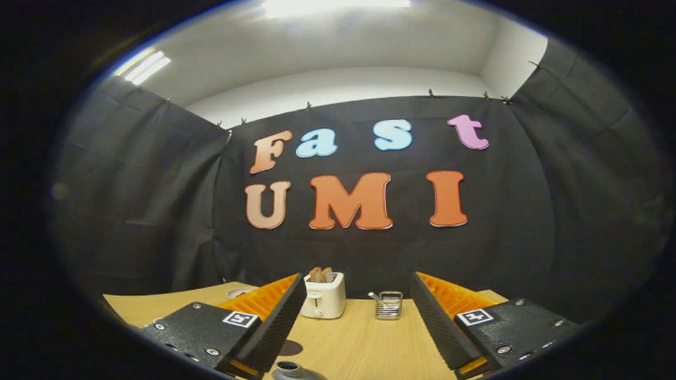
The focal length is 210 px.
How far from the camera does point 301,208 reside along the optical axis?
969 mm

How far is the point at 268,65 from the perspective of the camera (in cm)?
172.9

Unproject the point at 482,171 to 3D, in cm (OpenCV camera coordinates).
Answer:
(64.2, -10.6, 77.2)

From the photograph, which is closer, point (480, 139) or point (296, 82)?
point (480, 139)

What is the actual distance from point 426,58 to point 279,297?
7.973 ft

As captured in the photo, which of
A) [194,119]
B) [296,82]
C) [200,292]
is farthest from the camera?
[296,82]

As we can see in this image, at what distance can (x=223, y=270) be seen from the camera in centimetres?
94.0

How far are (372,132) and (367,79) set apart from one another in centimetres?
117.8

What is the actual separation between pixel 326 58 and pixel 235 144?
1408mm

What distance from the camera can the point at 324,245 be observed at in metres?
0.90

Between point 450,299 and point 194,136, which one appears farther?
point 194,136

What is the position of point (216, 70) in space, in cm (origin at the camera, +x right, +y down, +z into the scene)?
(-134.3, -152.0, 160.8)

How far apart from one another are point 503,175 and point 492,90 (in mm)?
1620

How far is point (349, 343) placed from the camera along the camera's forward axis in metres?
0.38

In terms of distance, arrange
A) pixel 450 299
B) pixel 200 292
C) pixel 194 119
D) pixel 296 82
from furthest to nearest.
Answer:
pixel 296 82
pixel 194 119
pixel 200 292
pixel 450 299

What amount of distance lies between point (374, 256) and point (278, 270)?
0.49 meters

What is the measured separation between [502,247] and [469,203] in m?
0.28

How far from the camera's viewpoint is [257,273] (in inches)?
37.92

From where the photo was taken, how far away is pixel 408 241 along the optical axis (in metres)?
0.80

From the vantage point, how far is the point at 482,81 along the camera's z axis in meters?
1.54

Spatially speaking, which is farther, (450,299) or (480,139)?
(480,139)

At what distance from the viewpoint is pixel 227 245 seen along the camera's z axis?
1001 mm

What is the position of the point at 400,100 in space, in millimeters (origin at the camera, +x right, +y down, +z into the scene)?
(315, -548, 972)
